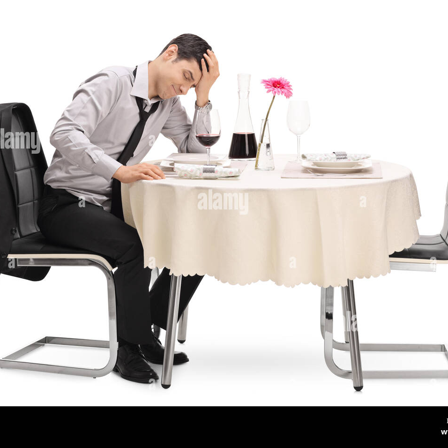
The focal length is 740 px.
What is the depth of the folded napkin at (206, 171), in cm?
350.4
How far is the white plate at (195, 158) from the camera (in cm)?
420.7
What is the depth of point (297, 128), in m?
3.91
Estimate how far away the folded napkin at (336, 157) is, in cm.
387.6
